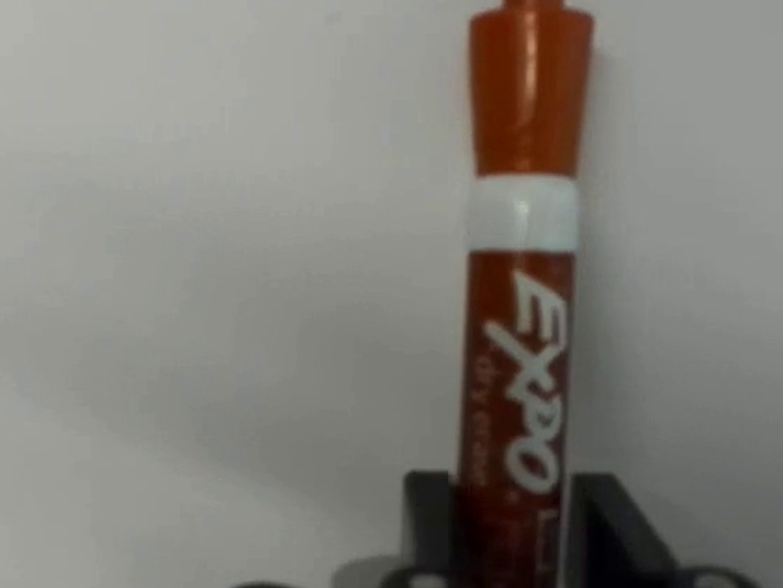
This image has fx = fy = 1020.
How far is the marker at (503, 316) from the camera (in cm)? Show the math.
Physical size ≈ 1.6 cm
Endpoints: (467, 314), (570, 321)
Size in the image = √((570 − 467)² + (321 − 314)²) = 103 px
Distance = focal length × physical size ÷ size in the image = 1020 × 1.6 ÷ 103 = 15.8 cm
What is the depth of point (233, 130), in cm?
16.5
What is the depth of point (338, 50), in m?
0.159
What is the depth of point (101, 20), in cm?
15.9
